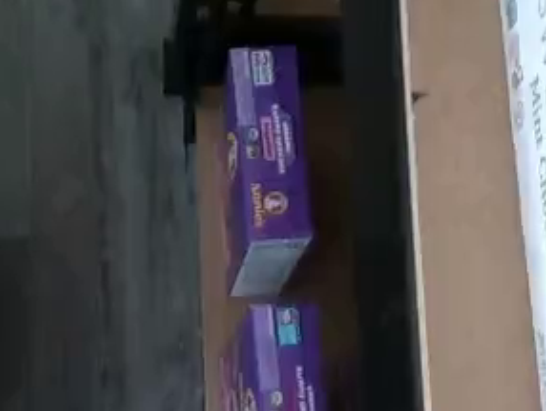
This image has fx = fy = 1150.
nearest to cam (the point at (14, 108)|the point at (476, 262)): the point at (476, 262)
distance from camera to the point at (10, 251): 101.2 cm
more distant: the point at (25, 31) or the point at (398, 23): the point at (25, 31)
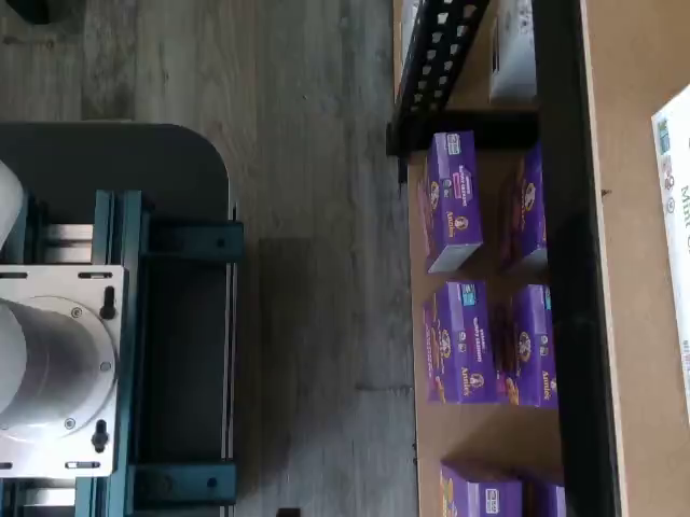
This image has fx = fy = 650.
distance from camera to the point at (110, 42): 106.7 cm
